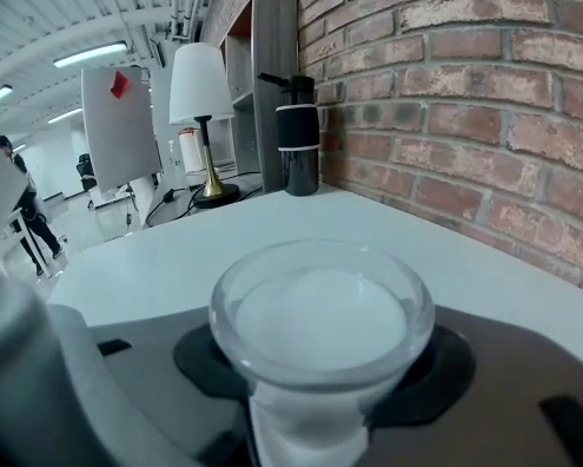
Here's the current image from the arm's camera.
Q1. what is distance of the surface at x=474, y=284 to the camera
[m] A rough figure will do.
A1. 0.14 m

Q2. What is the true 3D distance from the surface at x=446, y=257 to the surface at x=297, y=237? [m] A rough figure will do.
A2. 0.21 m

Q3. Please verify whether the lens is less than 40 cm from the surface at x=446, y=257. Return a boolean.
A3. true

